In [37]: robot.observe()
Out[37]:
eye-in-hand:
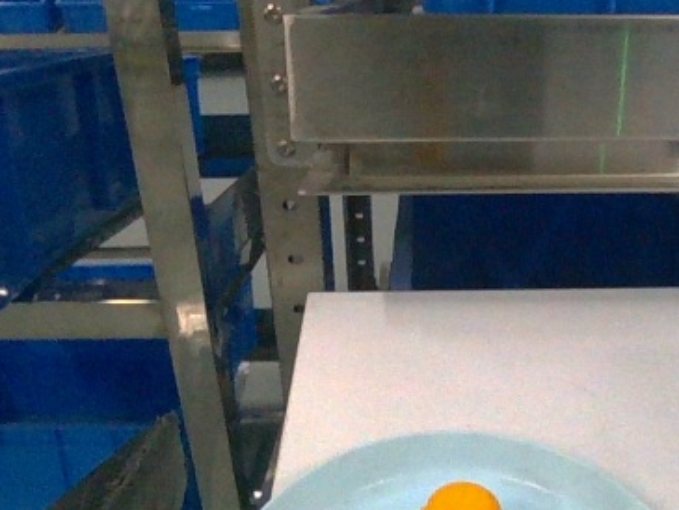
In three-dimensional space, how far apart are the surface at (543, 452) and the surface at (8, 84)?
0.490m
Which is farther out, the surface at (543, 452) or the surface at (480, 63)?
the surface at (480, 63)
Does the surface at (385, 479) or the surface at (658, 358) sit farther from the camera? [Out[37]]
the surface at (658, 358)
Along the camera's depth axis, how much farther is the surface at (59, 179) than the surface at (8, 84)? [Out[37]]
0.102m
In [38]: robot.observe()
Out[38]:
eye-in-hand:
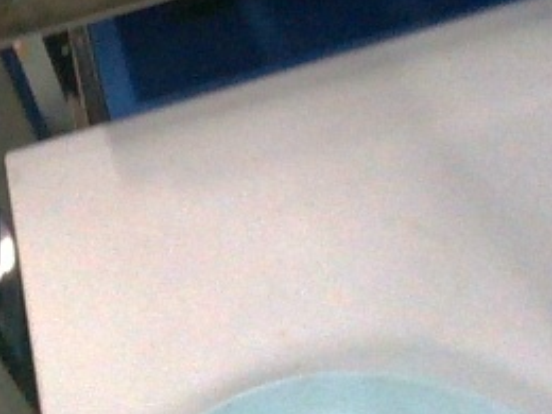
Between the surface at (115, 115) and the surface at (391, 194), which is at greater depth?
the surface at (115, 115)
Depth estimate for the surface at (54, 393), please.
0.320m
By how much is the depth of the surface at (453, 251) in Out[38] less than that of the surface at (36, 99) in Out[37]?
0.312m
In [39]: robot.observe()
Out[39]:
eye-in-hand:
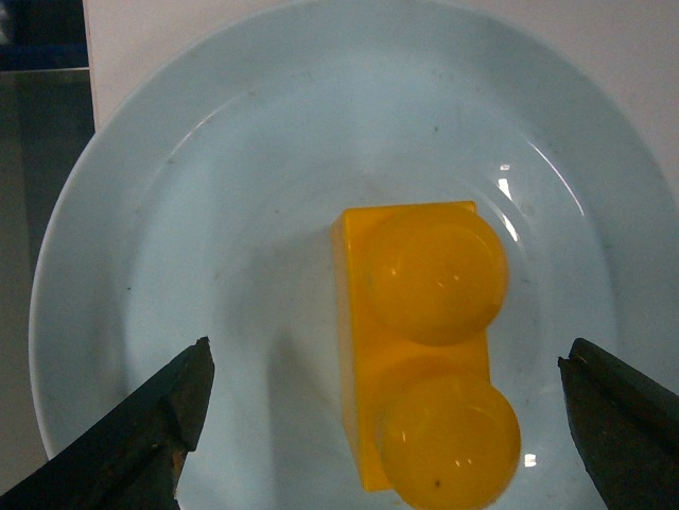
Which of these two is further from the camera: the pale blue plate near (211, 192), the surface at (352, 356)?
the pale blue plate near (211, 192)
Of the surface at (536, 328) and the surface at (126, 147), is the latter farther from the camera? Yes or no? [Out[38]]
yes
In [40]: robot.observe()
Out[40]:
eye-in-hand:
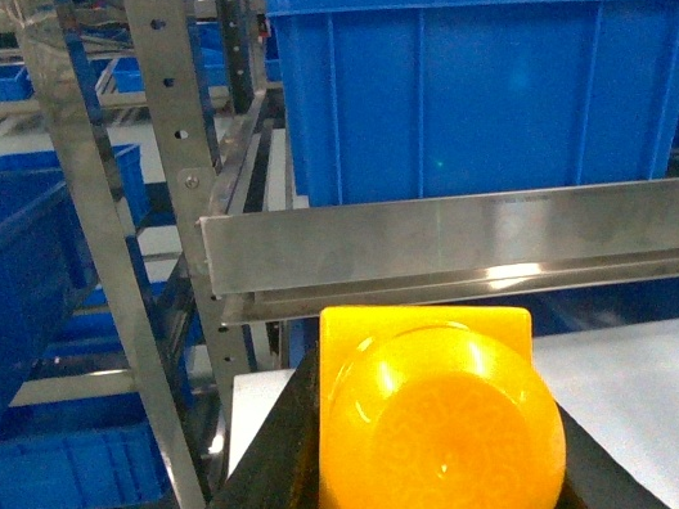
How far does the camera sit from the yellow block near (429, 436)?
0.061m
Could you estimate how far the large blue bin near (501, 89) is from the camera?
0.389m
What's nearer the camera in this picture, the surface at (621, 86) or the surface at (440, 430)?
the surface at (440, 430)
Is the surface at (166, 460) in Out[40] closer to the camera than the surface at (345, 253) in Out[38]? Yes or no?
no
